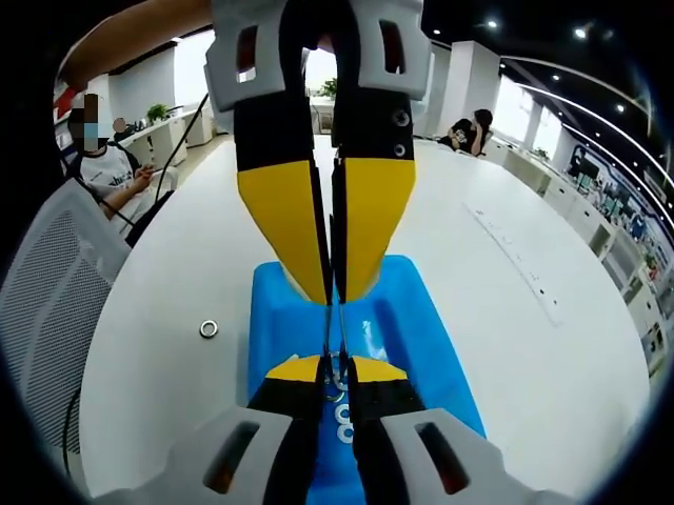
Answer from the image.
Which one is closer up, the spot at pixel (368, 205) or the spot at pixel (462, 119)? The spot at pixel (368, 205)
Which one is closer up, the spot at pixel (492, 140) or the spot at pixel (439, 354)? The spot at pixel (439, 354)
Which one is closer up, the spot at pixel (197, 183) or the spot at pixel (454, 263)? The spot at pixel (454, 263)
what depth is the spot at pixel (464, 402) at About 0.094 meters
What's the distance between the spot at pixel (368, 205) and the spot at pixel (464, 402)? About 0.121 meters
